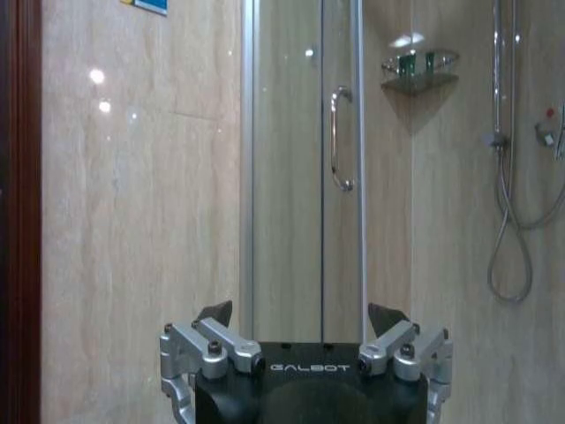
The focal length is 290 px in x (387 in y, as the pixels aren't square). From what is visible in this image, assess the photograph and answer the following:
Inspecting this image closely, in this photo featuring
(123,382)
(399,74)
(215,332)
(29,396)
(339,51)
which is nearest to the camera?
(215,332)

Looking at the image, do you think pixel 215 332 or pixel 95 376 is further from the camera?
pixel 95 376

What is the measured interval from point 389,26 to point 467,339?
41.66 inches

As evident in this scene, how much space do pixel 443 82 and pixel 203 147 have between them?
1035 millimetres

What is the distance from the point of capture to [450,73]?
119.4 cm

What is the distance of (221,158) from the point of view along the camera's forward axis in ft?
2.978

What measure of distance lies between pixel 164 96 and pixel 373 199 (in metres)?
0.843

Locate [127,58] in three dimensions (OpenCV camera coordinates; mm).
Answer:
(-433, -319, 782)

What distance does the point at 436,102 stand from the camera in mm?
1272

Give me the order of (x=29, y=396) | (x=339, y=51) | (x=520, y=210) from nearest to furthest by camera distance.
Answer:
(x=339, y=51) < (x=29, y=396) < (x=520, y=210)

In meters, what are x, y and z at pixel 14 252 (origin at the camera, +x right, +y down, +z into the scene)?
(-0.621, 0.065, 0.656)

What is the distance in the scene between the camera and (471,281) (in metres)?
1.133

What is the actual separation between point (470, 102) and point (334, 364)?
1.310m

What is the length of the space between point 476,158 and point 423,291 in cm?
47.9

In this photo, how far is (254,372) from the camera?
126 mm

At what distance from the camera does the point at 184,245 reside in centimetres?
85.2

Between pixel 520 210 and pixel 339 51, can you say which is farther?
pixel 520 210

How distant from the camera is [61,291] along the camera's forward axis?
0.708 m

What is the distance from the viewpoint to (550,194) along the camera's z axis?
3.090ft

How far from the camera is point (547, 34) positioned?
3.142ft

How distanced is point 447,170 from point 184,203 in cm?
106.7

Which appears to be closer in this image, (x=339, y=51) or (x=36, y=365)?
(x=339, y=51)

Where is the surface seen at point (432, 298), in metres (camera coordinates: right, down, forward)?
(0.644, 0.276, 1.265)
